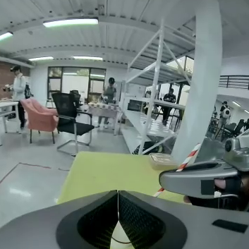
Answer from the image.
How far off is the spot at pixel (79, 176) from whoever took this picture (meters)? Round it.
0.40 m

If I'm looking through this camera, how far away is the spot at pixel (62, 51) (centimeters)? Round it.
350 cm

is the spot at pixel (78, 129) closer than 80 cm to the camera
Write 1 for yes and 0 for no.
0

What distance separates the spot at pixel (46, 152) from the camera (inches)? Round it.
60 in

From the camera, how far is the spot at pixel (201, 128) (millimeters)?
1091 mm

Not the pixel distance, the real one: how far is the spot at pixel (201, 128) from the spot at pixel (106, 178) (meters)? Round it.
1.19 m

